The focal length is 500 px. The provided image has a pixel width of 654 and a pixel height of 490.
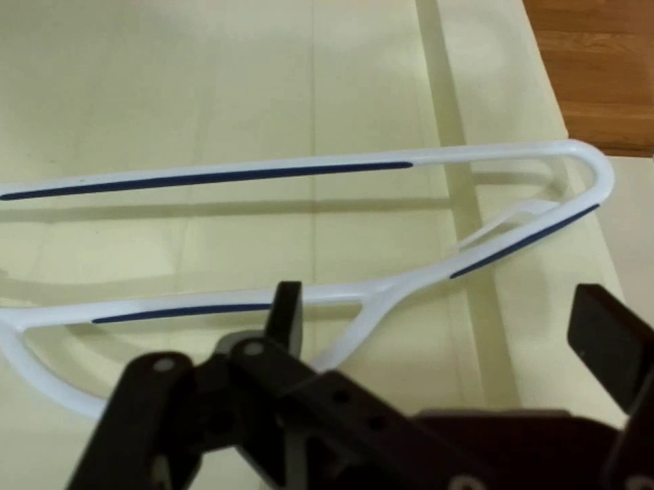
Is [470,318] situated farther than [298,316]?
Yes

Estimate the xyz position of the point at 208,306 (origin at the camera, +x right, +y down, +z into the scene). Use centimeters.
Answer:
(-6.9, 3.6, 29.3)

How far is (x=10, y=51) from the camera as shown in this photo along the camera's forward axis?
1.291ft

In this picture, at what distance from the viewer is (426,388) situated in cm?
28.0

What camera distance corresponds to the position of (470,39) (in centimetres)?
37.4

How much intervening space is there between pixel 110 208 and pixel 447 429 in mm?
291

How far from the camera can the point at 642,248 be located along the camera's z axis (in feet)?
5.123

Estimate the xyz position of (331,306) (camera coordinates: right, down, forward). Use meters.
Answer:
(0.003, 0.037, 0.301)

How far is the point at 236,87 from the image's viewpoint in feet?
1.284

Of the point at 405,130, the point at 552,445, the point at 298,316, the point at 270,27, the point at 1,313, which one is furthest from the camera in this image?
the point at 270,27

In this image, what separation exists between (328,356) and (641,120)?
5.491 feet

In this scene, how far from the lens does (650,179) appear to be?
170.7 centimetres

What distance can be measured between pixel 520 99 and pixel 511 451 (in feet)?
1.021

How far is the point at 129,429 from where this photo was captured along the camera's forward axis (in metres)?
0.090

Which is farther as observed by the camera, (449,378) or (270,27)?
(270,27)

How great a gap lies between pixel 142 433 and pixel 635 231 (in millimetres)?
1823

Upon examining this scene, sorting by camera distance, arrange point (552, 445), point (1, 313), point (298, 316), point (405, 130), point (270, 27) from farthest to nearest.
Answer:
point (270, 27) → point (405, 130) → point (1, 313) → point (298, 316) → point (552, 445)

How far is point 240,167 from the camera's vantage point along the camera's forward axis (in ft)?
1.119

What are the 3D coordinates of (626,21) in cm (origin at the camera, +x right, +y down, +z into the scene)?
(77.1, -57.7, 127.2)

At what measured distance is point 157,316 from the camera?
0.292 m

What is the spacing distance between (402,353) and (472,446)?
8.05 inches

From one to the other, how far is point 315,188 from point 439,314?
12.0 centimetres

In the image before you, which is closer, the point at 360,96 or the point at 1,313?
the point at 1,313
